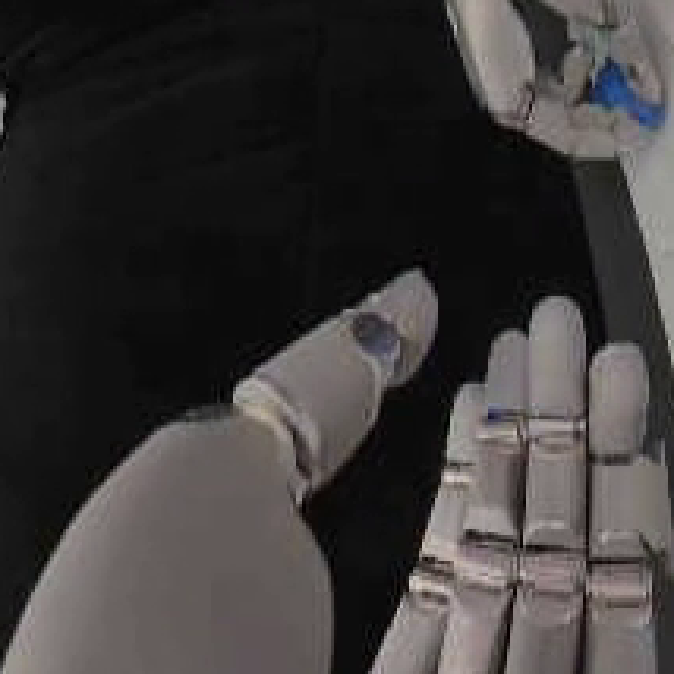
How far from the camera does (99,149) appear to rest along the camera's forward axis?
1109mm

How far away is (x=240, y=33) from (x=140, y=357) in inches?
34.37

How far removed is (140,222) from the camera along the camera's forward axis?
3.070 ft

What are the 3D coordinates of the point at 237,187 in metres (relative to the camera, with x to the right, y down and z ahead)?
(-0.208, -0.260, 0.907)

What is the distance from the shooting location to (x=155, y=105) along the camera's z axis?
3.714 ft

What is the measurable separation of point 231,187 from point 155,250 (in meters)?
0.191

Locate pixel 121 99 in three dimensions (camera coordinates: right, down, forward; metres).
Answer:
(-0.647, -0.613, 1.198)

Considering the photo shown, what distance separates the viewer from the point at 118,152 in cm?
108.0

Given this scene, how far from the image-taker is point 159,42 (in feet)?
4.257

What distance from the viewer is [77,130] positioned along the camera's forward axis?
3.912 ft

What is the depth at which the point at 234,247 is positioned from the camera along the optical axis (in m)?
0.832

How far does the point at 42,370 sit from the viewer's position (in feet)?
2.607

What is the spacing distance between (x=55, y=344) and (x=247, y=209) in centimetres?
46.6

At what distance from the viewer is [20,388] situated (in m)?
0.784

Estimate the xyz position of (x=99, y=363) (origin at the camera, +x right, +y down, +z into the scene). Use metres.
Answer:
(-0.461, 0.024, 0.773)
